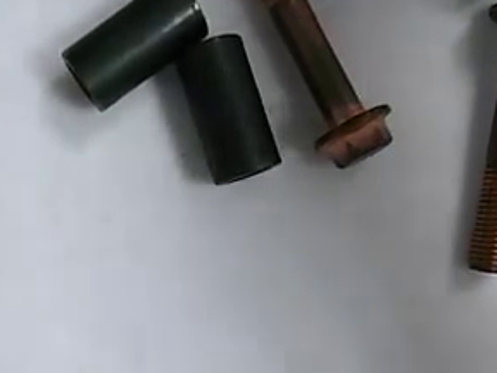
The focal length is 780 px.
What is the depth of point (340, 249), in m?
0.21
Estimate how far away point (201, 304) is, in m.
0.21
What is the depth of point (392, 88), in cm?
20.6
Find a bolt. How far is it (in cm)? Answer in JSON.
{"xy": [304, 26], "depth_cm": 19.8}
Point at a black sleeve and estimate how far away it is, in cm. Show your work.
Pixel: (132, 40)
Endpoints: (78, 85), (195, 0)
Size in pixels = √((195 - 78)² + (85 - 0)²) = 145 px
Actual size ≈ 3.6 cm
Depth = focal length · actual size / size in pixels = 780 · 3.6 / 145 = 19.4 cm
